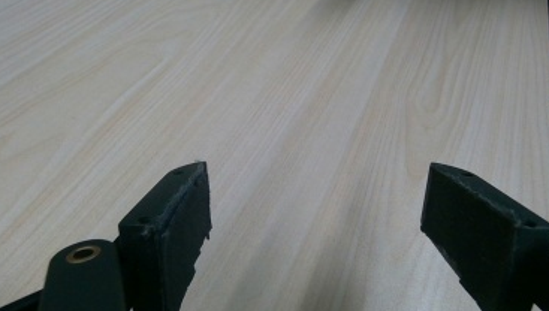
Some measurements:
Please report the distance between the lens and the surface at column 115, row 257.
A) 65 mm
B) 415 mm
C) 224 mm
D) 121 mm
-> A
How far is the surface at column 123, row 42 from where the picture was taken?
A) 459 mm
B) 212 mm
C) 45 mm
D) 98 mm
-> B
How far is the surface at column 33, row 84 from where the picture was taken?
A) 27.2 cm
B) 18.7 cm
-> B
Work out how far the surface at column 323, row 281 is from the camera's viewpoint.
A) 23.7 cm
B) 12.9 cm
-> B
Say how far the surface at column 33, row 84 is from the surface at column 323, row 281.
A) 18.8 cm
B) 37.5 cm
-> A
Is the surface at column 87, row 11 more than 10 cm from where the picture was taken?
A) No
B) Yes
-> B
